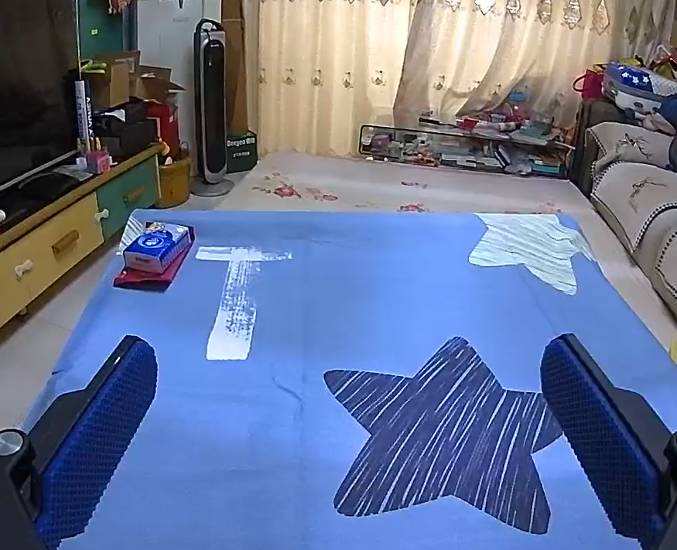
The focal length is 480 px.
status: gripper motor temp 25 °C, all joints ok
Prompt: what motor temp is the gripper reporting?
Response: The gripper motor is at 25 °C.

Prompt: How do the point at <39, 128> and the point at <483, 117> compare, which is closer to the camera?
Response: the point at <39, 128>

Prompt: Can you tell how far the blue tablecloth located at <348, 292> is from the camera?
Response: 0.53 meters

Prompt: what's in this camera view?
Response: A living room seen past two blue gripper fingers, with a star-patterned blue cloth in front, a drawer cabinet on the left, a sofa on the right and curtains at the back.

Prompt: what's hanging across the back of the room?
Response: Those are cream-colored curtains.

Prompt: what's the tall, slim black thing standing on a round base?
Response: It looks like a tower fan.

